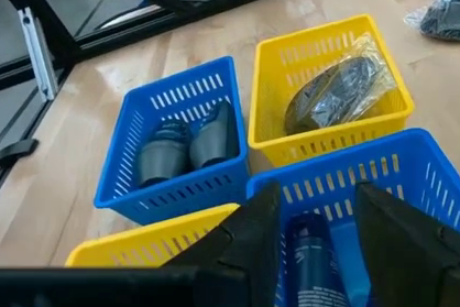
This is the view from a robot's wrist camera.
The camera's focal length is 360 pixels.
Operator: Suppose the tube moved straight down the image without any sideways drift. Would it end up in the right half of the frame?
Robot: yes
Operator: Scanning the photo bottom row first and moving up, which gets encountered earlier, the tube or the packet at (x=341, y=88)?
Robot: the tube
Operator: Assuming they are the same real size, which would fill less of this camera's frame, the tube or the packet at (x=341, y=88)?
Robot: the packet
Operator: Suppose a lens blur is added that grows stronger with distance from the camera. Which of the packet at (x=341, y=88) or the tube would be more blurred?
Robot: the packet
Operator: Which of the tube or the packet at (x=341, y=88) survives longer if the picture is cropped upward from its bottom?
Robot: the packet
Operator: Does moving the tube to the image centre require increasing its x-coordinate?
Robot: no
